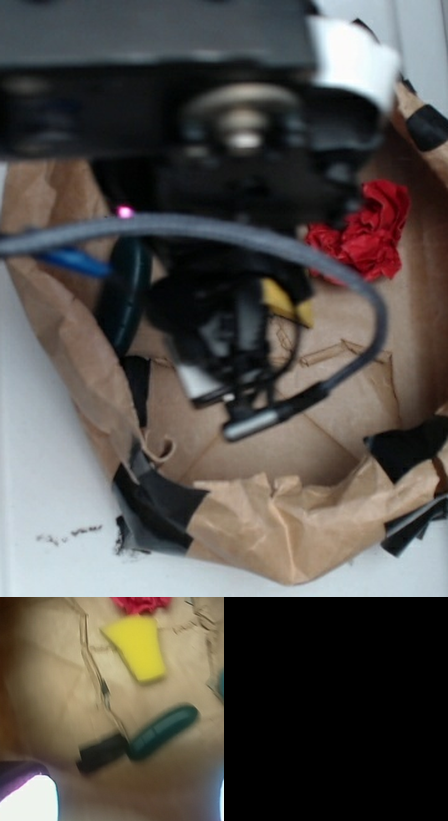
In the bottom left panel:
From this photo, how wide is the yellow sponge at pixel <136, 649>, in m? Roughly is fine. 0.04 metres
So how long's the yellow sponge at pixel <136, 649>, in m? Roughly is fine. 0.06 metres
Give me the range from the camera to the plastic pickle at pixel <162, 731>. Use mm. 205 millimetres
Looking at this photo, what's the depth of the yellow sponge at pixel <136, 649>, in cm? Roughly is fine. 18 centimetres
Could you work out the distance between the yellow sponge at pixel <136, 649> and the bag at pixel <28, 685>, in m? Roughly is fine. 0.11 metres
